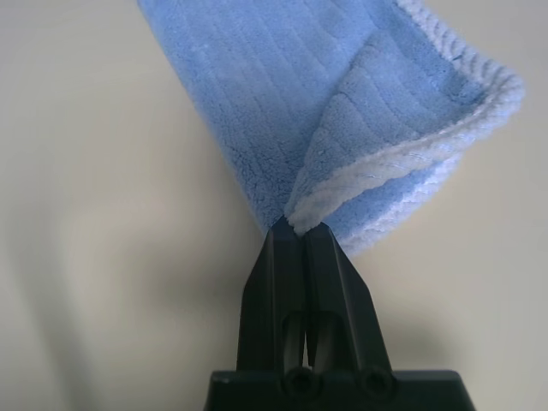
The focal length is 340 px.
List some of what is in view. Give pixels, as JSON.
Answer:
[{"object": "towel", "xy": [283, 102]}]

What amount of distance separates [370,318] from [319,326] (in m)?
0.013

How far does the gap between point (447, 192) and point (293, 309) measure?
12.1 centimetres

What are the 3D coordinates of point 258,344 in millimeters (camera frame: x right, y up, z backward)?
(-3, -31, -76)

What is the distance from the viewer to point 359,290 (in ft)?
0.290

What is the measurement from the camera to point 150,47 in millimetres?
204

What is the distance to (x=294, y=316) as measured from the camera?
8.2 cm

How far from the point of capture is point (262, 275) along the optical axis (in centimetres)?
9.5

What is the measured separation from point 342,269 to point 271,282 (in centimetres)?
2.1

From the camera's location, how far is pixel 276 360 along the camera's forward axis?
7.1 centimetres

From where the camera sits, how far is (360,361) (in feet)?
0.230

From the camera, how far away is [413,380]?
0.062 metres

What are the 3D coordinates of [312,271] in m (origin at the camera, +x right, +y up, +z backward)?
(0.012, -0.018, -0.093)

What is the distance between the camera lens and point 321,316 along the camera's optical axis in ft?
0.271
